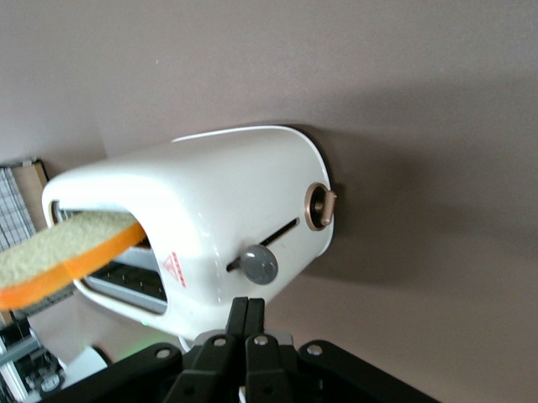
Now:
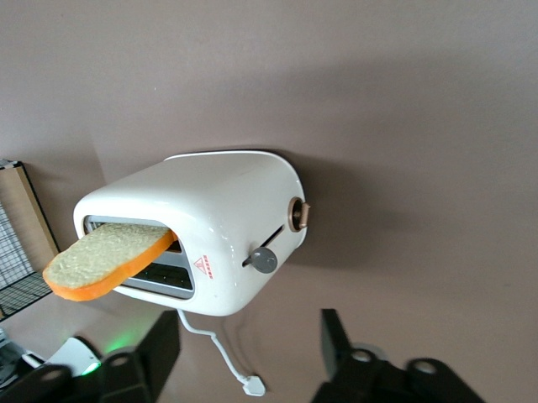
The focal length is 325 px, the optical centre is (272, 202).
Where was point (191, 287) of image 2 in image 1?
[165, 298]
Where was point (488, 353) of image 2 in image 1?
out of view
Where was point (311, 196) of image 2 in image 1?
[339, 184]
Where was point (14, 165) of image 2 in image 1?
[33, 163]
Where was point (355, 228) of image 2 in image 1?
[400, 229]
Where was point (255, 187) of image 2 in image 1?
[256, 163]
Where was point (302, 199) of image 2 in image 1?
[326, 186]
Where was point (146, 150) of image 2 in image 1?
[150, 137]
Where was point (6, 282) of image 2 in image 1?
hidden
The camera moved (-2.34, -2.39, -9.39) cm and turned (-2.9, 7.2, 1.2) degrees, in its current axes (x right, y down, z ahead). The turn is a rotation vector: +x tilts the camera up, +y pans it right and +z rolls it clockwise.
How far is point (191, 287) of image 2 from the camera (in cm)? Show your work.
Same point in image 1: (165, 298)
Lens distortion: small
With the camera's turn undone = (165, 298) rotated by (2.9, -7.2, -1.2) degrees = (121, 287)
Shift in x = 121 - 191 = -70 px
Pixels from centre = 121 - 272 = -151 px
Depth = (focal length · move right - pixels from centre · move ahead) / shift = (325 · (-2.34) - (-151) · (-9.39)) / (-70) = (-760.5 - 1417.89) / (-70) = -2178.39 / (-70) = 31.1 cm
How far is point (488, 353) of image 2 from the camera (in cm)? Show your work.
Same point in image 1: out of view, so can't triangulate
Depth ≈ 36.5 cm
